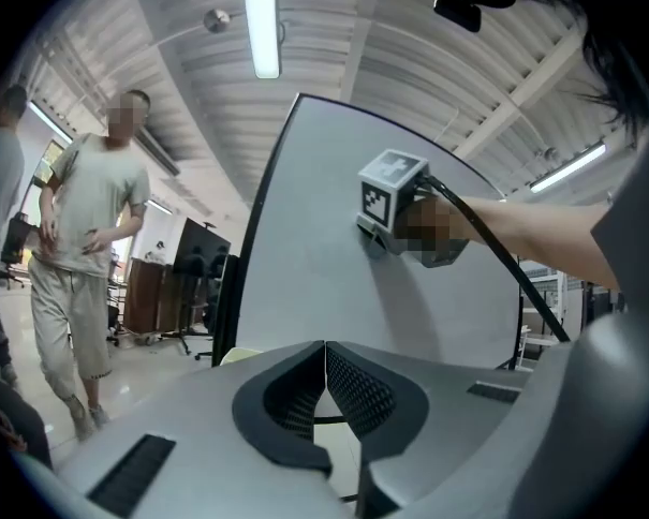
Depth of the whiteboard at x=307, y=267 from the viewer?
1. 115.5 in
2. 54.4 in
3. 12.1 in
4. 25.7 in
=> 3
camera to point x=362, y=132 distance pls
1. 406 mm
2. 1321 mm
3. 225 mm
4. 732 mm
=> 1
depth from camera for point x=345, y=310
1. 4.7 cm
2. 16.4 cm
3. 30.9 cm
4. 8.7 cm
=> 3
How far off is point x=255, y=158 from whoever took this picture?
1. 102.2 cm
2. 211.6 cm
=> 2
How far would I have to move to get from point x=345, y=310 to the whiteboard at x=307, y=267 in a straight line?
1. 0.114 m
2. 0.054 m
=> 1
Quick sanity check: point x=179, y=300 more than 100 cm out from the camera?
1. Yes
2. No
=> 1
